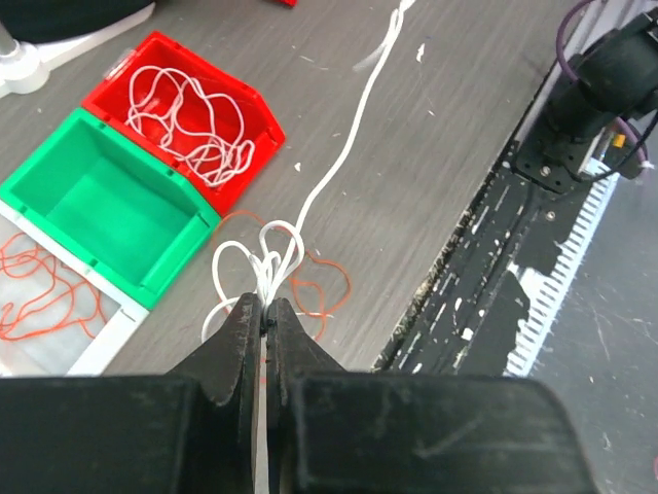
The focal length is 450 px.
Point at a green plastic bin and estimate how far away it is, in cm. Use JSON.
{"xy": [97, 192], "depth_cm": 50.6}
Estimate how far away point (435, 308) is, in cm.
48.4
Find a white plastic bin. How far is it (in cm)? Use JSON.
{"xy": [61, 352], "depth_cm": 45.6}
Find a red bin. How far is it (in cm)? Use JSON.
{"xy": [160, 54], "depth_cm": 49.1}
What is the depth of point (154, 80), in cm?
50.7
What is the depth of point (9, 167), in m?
0.515
